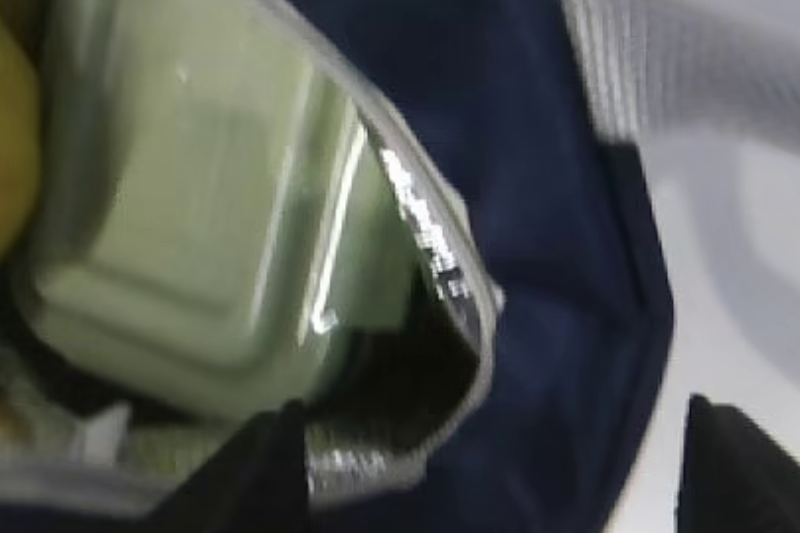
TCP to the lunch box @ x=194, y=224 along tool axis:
10.1 centimeters
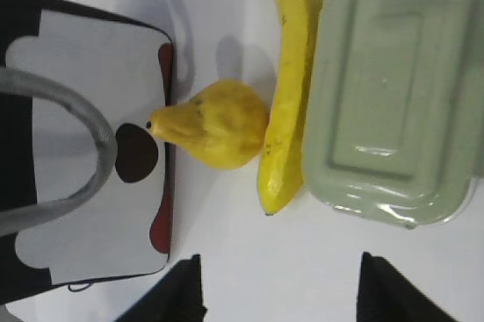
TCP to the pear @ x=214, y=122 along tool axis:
21.1 centimeters
